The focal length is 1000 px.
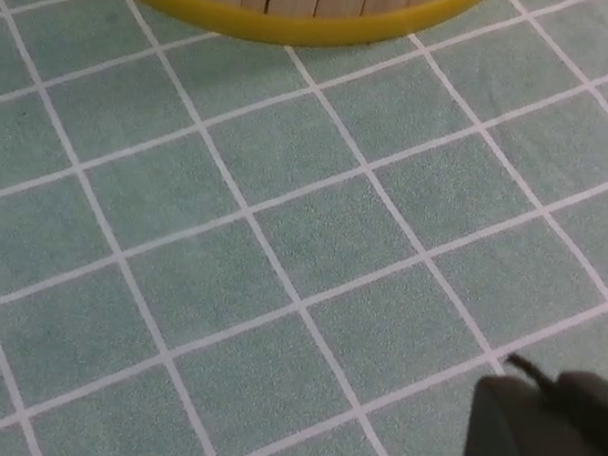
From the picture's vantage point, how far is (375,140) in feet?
1.234

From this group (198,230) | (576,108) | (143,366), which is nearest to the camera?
(143,366)

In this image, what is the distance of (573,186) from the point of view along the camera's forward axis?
0.380m

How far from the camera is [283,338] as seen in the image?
0.326m

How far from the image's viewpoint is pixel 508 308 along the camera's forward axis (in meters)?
0.348

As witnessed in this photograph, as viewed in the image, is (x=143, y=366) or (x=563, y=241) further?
(x=563, y=241)

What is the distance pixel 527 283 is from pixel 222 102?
0.125 meters

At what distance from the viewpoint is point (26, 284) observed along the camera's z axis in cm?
32.0

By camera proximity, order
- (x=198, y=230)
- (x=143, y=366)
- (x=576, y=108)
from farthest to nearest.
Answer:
1. (x=576, y=108)
2. (x=198, y=230)
3. (x=143, y=366)

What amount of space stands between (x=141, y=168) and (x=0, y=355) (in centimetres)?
8.5

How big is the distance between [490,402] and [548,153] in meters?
0.286

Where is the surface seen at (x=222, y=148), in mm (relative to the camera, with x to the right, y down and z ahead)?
(-29, -29, 362)

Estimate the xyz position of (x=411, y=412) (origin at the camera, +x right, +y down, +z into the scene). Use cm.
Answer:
(3.2, 5.7, 32.1)

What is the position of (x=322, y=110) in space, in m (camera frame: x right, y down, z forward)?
(0.007, -0.044, 0.379)

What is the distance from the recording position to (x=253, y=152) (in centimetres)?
36.3

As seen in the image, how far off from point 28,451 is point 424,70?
0.688 feet

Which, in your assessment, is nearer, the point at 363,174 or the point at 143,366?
the point at 143,366

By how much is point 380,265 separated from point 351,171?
3.9cm

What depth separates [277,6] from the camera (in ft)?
1.228

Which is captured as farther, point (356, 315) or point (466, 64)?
point (466, 64)

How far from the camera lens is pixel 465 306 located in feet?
1.132

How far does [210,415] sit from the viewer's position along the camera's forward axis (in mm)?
308

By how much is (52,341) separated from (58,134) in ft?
0.269
